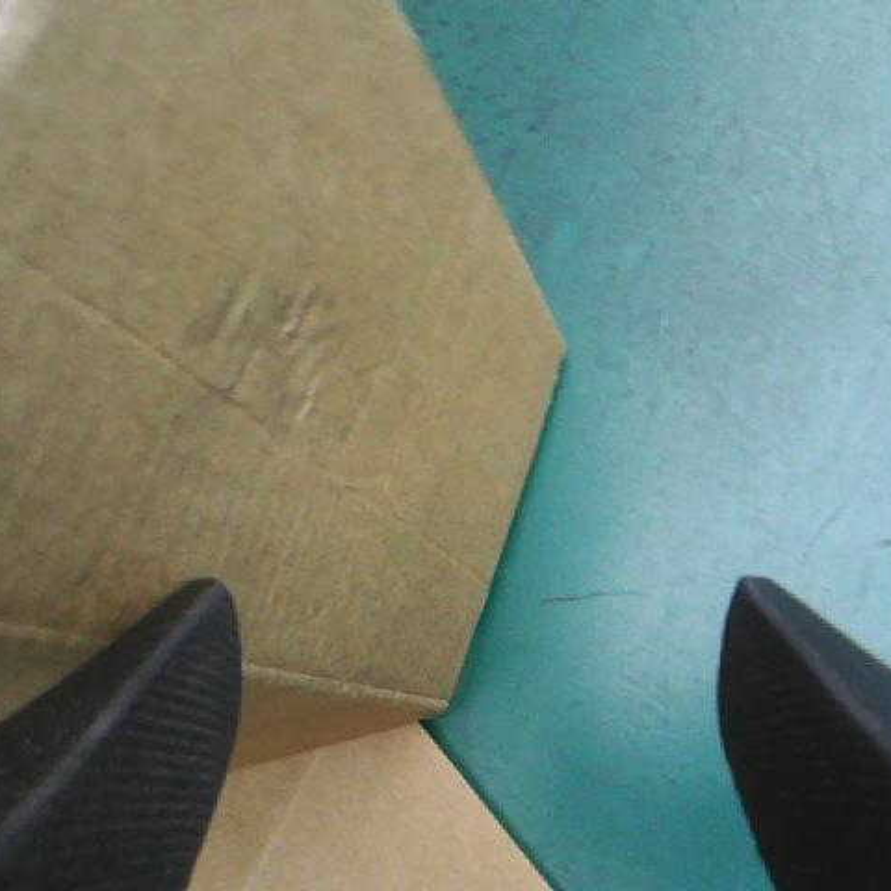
> To get my fingers lined up with the box at <210, 320>, which way and how far do I move sideways?
A. 3.3 cm right
B. 3.3 cm left
B
> From the tips of the fingers, how far forward along the approach axis is the box at <210, 320>?
0.9 cm.
